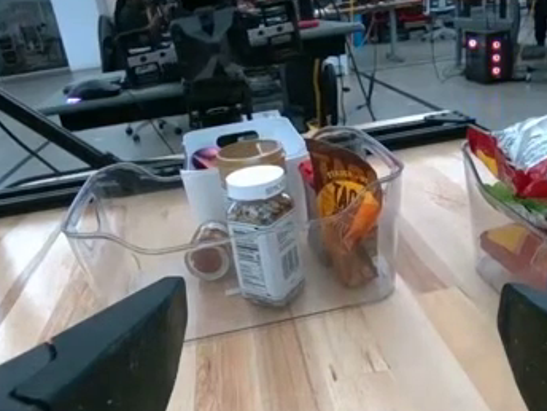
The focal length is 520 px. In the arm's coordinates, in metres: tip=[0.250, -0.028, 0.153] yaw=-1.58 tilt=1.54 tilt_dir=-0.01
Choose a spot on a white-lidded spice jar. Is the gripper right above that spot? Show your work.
White-lidded spice jar: pixel (263, 231)
Where the gripper would land: below the image
Error right in the image ≈ -0.048 m
Error up in the image ≈ 0.254 m
Image right, in the arm's axes = (cos(yaw), sin(yaw)) = (cos(-1.58), sin(-1.58)) = (-0.009, -1.000)
Image up, in the arm's axes = (-sin(yaw), cos(yaw)) = (1.000, -0.009)
Move = error right · image right + error up · image up = -0.048 · (-0.009, -1.000) + 0.254 · (1.000, -0.009) = (0.254, 0.046) m
Target = tip + move = (0.250, -0.028) + (0.254, 0.046) = (0.504, 0.018) m
Length of the move = √(0.254² + 0.046²) = 0.258 m
Lined up (within 0.02 m)? 0.258 ≥ 0.02, so no
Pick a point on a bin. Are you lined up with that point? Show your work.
Bin: pixel (329, 290)
Where the gripper would land: below the image
Error right in the image ≈ -0.004 m
Error up in the image ≈ 0.271 m
Image right, in the arm's axes = (cos(yaw), sin(yaw)) = (cos(-1.58), sin(-1.58)) = (-0.009, -1.000)
Image up, in the arm's axes = (-sin(yaw), cos(yaw)) = (1.000, -0.009)
Move = error right · image right + error up · image up = -0.004 · (-0.009, -1.000) + 0.271 · (1.000, -0.009) = (0.271, 0.002) m
Target = tip + move = (0.250, -0.028) + (0.271, 0.002) = (0.521, -0.026) m
Length of the move = √(0.271² + 0.002²) = 0.271 m
Lined up (within 0.02 m)? 0.271 ≥ 0.02, so no
